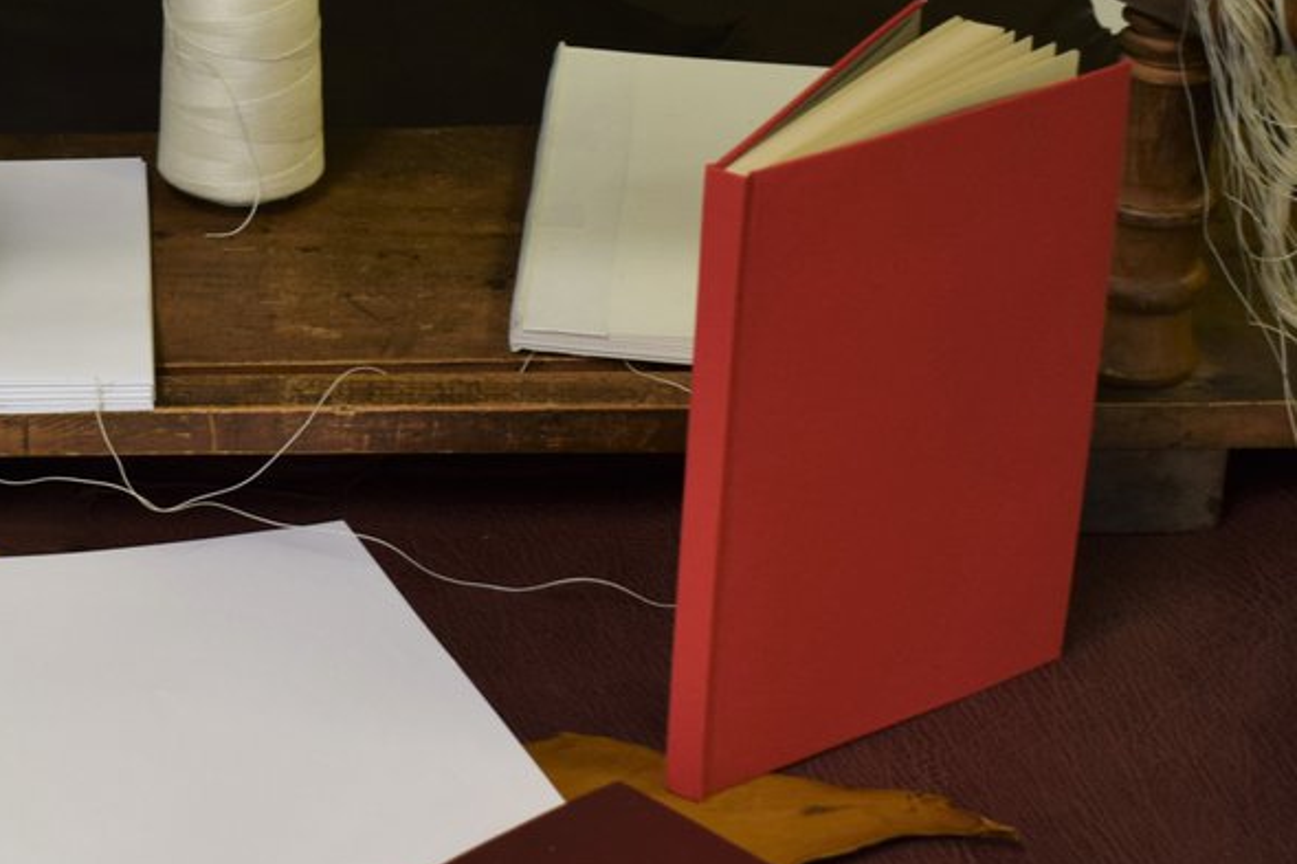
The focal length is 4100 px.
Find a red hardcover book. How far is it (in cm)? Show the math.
Location: (884, 418)
Opposite edges: (766, 768), (996, 102)
Size in the image = √((996 − 766)² + (768 − 102)²) = 705 px
Actual size ≈ 21.2 cm
Distance = focal length × actual size / size in the image = 4100 × 21.2 / 705 = 123.3 cm
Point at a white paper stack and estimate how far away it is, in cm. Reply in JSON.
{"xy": [73, 836], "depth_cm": 122.3}
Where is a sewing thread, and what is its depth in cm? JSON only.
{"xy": [253, 478], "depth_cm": 140.7}
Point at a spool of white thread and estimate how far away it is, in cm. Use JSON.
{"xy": [240, 64], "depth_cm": 143.3}
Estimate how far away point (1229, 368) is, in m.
1.369
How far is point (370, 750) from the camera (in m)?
1.264
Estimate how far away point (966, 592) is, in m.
1.284
